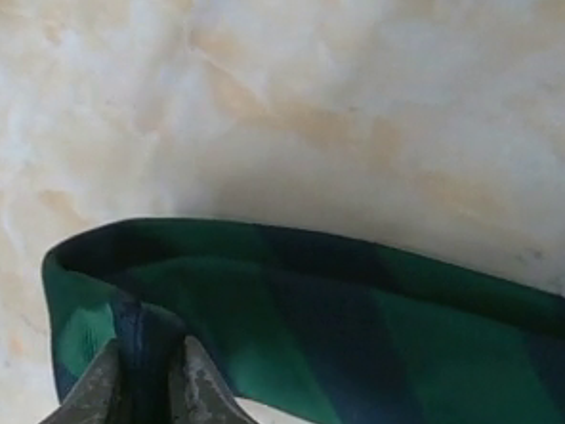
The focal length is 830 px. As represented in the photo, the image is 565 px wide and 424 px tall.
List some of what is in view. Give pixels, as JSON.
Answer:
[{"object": "green tie", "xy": [510, 390]}]

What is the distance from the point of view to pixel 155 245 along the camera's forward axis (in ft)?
0.616

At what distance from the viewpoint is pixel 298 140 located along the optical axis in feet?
0.587

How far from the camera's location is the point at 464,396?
5.95 inches

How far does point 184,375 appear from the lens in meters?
0.124

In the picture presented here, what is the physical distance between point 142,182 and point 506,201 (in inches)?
3.63

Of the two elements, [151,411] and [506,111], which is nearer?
[151,411]

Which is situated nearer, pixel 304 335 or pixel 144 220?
pixel 304 335

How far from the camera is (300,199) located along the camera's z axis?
18.0 centimetres

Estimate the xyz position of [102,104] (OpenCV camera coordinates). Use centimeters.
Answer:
(-4.7, -2.8, 21.2)

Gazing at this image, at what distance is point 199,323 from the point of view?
172 millimetres

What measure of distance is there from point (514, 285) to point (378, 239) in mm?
29

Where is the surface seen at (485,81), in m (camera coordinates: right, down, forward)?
(0.036, -0.023, 0.154)

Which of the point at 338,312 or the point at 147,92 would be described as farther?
the point at 147,92

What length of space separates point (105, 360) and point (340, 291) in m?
0.056

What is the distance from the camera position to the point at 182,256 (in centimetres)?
18.2

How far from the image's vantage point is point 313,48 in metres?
0.173

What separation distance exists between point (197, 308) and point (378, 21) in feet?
0.222
